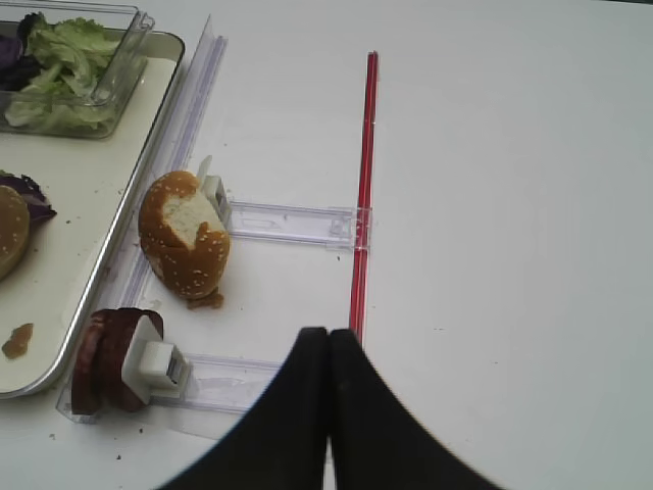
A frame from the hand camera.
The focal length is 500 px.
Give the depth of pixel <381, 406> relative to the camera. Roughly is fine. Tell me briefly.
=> Its depth is about 8 centimetres.
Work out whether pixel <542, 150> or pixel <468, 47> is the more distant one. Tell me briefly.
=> That would be pixel <468, 47>.
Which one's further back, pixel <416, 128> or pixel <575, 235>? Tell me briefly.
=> Pixel <416, 128> is further away.
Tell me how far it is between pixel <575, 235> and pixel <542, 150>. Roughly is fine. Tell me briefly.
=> Estimated: 9 centimetres.
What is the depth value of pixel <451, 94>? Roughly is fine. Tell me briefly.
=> The camera is 50 centimetres from pixel <451, 94>.
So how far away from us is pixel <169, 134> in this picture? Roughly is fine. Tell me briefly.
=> 46 centimetres from the camera.
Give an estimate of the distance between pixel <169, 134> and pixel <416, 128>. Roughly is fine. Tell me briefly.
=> Around 23 centimetres.
